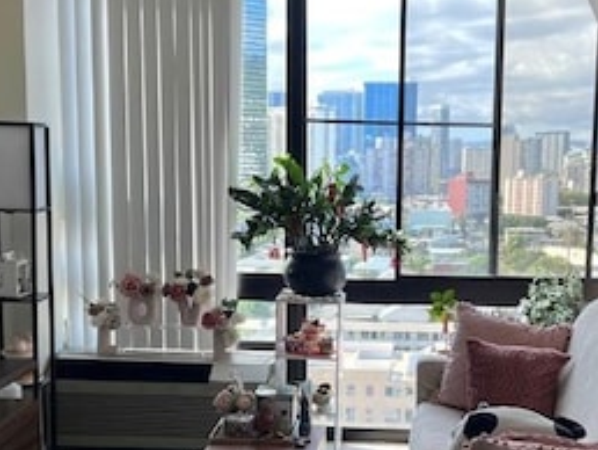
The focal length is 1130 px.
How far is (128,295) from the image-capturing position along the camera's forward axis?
18.8ft

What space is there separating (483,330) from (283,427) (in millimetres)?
1057

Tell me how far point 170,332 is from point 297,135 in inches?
48.1

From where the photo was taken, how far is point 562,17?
5.83 m

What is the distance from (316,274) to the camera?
213 inches

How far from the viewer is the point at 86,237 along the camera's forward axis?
601 cm

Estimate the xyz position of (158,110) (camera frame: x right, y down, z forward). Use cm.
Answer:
(-71, -58, 591)

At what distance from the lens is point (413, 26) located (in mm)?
5886

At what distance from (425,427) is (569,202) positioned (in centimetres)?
207

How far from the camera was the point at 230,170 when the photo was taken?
19.4 feet

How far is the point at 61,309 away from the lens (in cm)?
595

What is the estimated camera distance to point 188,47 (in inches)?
231

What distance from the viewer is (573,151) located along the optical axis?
5875mm

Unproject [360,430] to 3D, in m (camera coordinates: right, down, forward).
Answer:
(0.33, 1.11, 6.03)

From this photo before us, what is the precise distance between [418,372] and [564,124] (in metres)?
1.75

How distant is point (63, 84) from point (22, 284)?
4.20 ft

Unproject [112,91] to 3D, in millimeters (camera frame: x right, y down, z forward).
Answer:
(-951, -670, 5937)

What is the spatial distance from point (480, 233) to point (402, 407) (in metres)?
1.02
